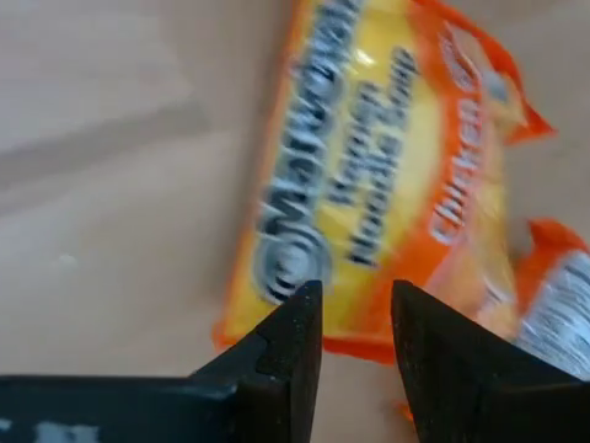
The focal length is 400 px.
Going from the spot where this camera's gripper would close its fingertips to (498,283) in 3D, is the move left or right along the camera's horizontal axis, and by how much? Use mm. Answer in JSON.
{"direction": "right", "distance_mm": 60}

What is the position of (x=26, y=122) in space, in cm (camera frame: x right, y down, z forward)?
(-7.5, -2.8, 11.5)

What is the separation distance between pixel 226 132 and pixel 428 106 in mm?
70

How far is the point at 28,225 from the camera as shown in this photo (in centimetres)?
11.5

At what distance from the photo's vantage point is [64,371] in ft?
0.389

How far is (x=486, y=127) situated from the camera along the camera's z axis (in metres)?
0.143

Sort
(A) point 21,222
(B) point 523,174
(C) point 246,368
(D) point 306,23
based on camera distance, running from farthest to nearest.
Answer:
(B) point 523,174 > (D) point 306,23 > (A) point 21,222 > (C) point 246,368

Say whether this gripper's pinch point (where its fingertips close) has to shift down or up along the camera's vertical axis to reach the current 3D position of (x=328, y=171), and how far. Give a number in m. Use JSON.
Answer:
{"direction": "up", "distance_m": 0.037}

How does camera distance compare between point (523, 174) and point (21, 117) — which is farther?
point (523, 174)

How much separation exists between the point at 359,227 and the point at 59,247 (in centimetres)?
9.0

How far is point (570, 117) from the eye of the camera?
8.31 inches

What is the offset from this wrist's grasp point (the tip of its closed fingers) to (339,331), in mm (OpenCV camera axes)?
(-2, 15, 19)

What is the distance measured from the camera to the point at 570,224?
210 mm

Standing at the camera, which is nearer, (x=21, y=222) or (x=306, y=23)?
(x=21, y=222)

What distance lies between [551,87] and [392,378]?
0.567ft

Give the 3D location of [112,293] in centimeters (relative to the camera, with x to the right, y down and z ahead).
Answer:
(-5.5, 2.2, 12.3)

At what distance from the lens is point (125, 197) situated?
125 millimetres

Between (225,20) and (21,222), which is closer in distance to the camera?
(21,222)

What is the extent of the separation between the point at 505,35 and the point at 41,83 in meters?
0.199

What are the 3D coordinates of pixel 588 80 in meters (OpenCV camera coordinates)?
(0.169, -0.081, 0.218)

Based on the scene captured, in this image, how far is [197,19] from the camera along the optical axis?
133 mm

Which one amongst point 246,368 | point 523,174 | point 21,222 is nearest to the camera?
point 246,368

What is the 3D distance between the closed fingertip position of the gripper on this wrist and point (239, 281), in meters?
0.040

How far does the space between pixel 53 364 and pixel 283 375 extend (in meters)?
0.091

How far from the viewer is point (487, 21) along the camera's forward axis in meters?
0.186

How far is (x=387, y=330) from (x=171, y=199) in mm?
82

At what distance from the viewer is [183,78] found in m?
0.132
